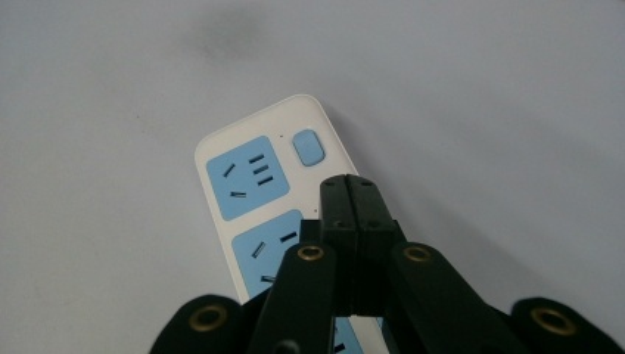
Is the camera closer to the point at (422, 103) than to the blue switch at (308, 145)? Reply YES or NO. -> NO
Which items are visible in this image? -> A power strip and a black gripper.
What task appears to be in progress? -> Possibly reaching for or manipulating a power strip.
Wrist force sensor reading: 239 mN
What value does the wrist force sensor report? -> The wrist force sensor reports 239 mN.
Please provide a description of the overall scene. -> A white power strip with blue socket panels and a blue button lies at an angle on a plain, pale surface. A black robotic gripper with brass-coloured fittings at its joints extends into the view from the bottom and covers part of the strip.
